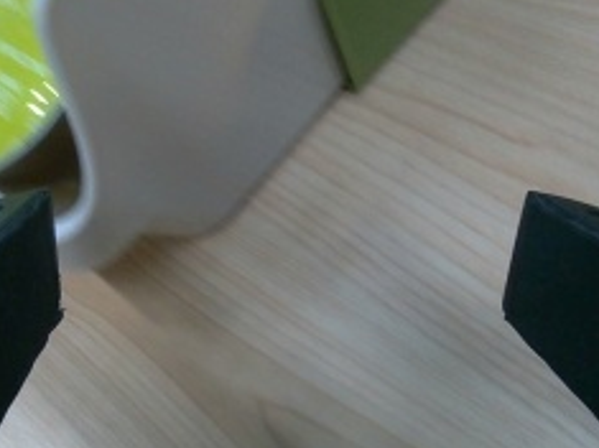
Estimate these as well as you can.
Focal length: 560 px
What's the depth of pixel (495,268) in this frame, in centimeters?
18 cm
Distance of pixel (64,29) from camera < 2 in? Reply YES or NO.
NO
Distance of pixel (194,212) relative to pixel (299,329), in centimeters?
5 cm
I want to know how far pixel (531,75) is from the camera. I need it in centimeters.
22 cm
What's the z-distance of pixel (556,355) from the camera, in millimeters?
86 mm
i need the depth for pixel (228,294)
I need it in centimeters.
17 cm
